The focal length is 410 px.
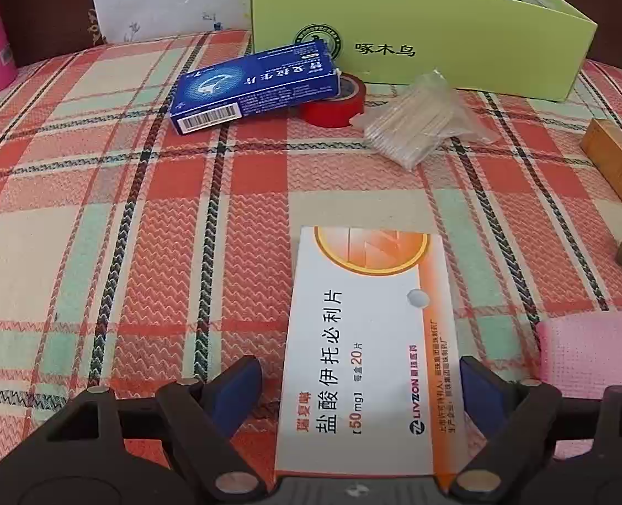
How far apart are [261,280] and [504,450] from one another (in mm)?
142

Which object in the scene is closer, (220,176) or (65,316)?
(65,316)

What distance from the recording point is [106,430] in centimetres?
7.5

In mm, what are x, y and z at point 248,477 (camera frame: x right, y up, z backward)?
(-12, -38, -62)

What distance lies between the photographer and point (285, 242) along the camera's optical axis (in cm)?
20.6

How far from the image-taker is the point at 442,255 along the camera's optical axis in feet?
0.575

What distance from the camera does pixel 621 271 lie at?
0.643ft

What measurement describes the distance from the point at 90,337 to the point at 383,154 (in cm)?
19.0

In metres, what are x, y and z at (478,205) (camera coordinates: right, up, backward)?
(0.096, 0.028, -0.222)

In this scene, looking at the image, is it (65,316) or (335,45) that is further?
(335,45)

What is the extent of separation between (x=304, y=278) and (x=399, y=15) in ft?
0.687

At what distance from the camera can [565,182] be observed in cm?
24.2

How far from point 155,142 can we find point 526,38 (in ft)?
0.944

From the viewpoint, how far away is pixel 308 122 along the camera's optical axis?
268mm

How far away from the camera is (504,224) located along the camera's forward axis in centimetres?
21.4

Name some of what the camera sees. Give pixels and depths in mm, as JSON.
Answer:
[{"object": "white-and-orange medicine box", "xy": [365, 359], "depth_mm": 138}, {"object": "green bin", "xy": [418, 39], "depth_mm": 270}, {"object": "tabletop", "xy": [86, 232], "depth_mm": 208}]

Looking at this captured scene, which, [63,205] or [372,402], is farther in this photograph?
[63,205]

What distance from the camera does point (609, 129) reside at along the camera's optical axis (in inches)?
9.72
